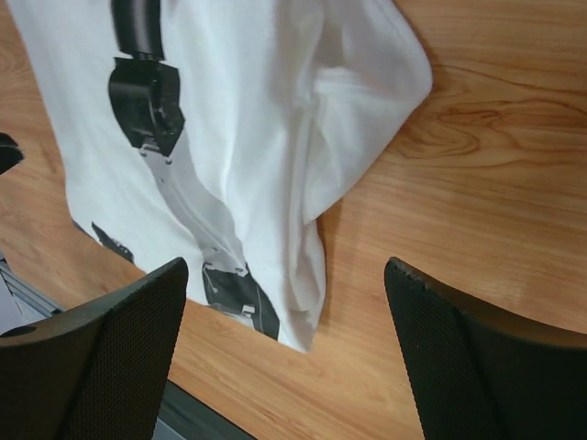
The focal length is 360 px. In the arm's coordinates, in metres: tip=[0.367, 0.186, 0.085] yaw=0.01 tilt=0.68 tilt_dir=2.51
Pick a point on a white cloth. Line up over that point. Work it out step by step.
White cloth: pixel (300, 87)
Spot straight below the gripper: (350, 210)
Error right in the image ≈ -0.011 m
Error up in the image ≈ 0.067 m
Image right, in the arm's axes = (cos(yaw), sin(yaw)) = (cos(0.01), sin(0.01)) = (1.000, 0.010)
Image up, in the arm's axes = (-sin(yaw), cos(yaw)) = (-0.010, 1.000)
Move = error right × image right + error up × image up = -0.011 × (1.000, 0.010) + 0.067 × (-0.010, 1.000) = (-0.012, 0.067) m
New position = tip + move = (0.367, 0.186) + (-0.012, 0.067) = (0.355, 0.253) m
Distance to move = √((-0.012)² + 0.067²) = 0.068 m
Lined up to begin with (within 0.02 m)? 0.068 ≥ 0.02, so no
